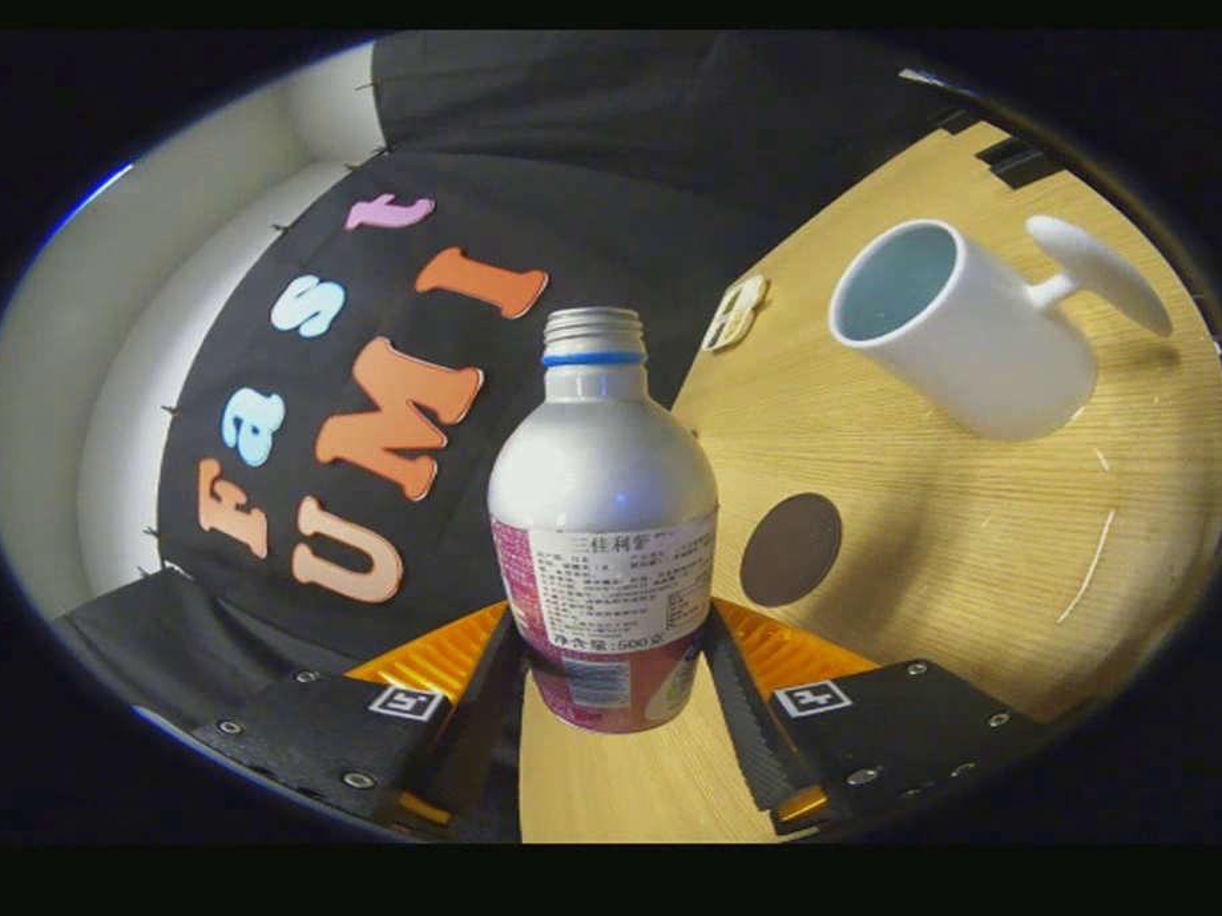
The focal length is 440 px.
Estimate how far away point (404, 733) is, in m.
0.061
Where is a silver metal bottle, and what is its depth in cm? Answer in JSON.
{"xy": [601, 495], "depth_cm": 9.9}
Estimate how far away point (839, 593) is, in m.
0.190
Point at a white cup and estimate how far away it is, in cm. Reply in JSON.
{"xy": [938, 313], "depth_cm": 8.9}
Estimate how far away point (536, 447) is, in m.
0.107
